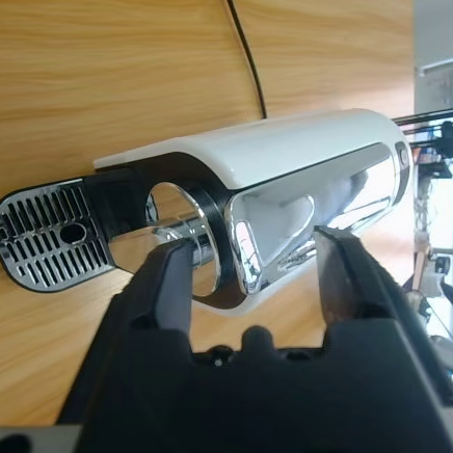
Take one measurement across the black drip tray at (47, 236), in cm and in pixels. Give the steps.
Physical size ≈ 8.1 cm
Edge pixels: (28, 189), (66, 287)
Apparent size = √((66 - 28)² + (287 - 189)²) = 105 px
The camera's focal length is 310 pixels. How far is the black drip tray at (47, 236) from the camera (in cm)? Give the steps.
Distance from the camera = focal length × physical size / apparent size = 310 × 8.1 / 105 = 23.9 cm
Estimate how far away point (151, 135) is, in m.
0.315
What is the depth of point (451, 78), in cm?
180.9
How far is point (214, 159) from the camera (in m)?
0.142
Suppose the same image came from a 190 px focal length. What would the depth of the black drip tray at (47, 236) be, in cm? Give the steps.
Distance from the camera = focal length × physical size / apparent size = 190 × 8.1 / 105 = 14.7 cm
